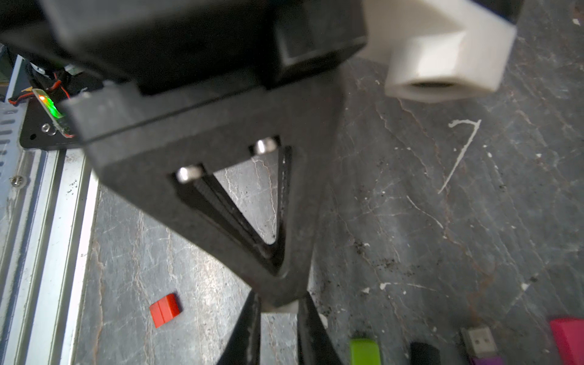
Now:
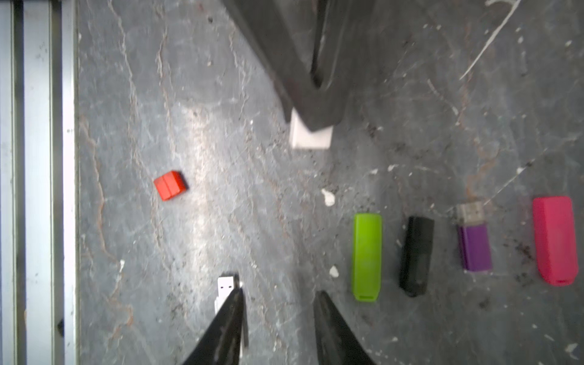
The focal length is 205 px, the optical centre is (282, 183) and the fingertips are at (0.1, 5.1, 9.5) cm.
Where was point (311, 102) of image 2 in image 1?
[271, 288]
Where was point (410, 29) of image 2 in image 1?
[383, 151]
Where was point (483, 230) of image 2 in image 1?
[500, 361]
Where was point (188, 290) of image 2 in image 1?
out of view
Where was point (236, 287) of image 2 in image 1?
out of view
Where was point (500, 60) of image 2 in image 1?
[474, 174]
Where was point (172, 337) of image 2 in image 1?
out of view
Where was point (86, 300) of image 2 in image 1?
out of view
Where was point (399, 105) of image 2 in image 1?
[382, 220]
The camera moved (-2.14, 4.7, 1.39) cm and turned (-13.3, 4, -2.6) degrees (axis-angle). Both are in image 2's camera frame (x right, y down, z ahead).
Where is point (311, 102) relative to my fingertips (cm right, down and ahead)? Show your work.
Same point in image 1: (271, 288)
Lens distortion: small, but non-square pixels can throw off triangulation
Depth by eye ≈ 8.1 cm
Right of the camera ≈ 1.1 cm
Down from the camera ≈ -3.0 cm
From the fingertips = (right, down, depth) − fingertips = (1.1, -3.0, 8.1) − (0.1, 5.1, 9.5) = (1.0, -8.1, -1.4) cm
Would the fingertips close on that exact spot? no
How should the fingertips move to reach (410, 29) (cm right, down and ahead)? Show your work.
Same point in image 1: (383, 151)
Lens distortion: small, but non-square pixels can throw off triangulation
Depth by eye ≈ 15.3 cm
Right of the camera ≈ 9.6 cm
Down from the camera ≈ -10.7 cm
From the fingertips = (right, down, depth) − fingertips = (9.6, -10.7, 15.3) − (0.1, 5.1, 9.5) = (9.5, -15.8, 5.8) cm
Would the fingertips close on that exact spot? no
